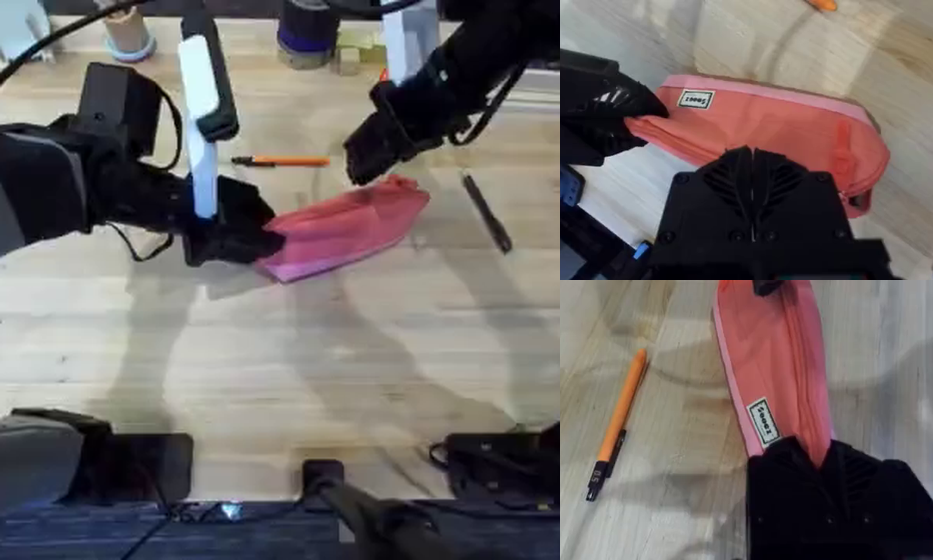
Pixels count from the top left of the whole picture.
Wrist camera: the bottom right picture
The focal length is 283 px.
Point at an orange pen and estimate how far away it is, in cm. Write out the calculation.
Location: (618, 428)
Opposite edges: (591, 501), (645, 349)
Size in the image = sqrt((645 - 591)^2 + (501 - 349)^2) = 161 px
Real size ≈ 14.5 cm
Distance = focal length * real size / size in the image = 283 * 14.5 / 161 = 25.5 cm
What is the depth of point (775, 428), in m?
0.222
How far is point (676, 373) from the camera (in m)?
0.277
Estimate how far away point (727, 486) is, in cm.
24.8
